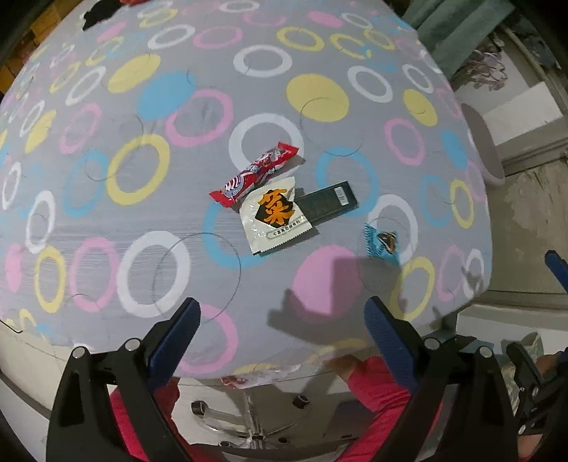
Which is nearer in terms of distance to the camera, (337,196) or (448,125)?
(337,196)

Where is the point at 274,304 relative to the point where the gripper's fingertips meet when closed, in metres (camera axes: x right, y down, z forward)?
(-0.009, 0.046, 0.132)

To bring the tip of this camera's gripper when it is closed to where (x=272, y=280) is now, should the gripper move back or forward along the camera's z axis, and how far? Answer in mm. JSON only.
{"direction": "forward", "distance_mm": 135}

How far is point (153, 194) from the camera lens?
24.8cm

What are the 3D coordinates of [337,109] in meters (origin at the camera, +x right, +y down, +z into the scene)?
(0.093, -0.216, 0.312)

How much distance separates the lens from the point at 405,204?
0.318 meters

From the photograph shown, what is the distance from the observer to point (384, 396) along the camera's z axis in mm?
403

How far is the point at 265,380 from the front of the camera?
0.465m

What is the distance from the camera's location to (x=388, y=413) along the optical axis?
351 millimetres

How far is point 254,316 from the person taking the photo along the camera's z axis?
10.10 inches

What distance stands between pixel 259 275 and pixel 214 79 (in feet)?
1.049

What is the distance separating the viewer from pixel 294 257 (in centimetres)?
27.4

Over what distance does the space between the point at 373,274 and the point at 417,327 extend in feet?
0.485

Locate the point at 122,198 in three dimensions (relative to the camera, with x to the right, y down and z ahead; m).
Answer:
(-0.218, -0.055, 0.237)

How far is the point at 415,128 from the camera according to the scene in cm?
34.4

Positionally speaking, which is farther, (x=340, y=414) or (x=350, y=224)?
(x=340, y=414)

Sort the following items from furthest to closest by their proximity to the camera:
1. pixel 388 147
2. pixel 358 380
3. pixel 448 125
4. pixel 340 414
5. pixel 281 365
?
1. pixel 340 414
2. pixel 358 380
3. pixel 448 125
4. pixel 388 147
5. pixel 281 365

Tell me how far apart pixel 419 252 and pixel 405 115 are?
0.278m

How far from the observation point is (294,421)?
0.674 meters

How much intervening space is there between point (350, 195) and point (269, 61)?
0.942 feet

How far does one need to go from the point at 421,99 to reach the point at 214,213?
525 millimetres

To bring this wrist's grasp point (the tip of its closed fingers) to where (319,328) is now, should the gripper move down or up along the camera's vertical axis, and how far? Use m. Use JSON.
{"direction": "down", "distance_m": 0.085}

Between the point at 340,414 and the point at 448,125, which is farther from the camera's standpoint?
the point at 340,414

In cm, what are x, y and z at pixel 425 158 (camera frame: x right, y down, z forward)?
(28.2, -15.8, 34.0)

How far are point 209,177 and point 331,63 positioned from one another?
337mm

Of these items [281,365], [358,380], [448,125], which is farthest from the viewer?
[358,380]

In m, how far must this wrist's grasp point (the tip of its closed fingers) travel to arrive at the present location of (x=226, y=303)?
0.145
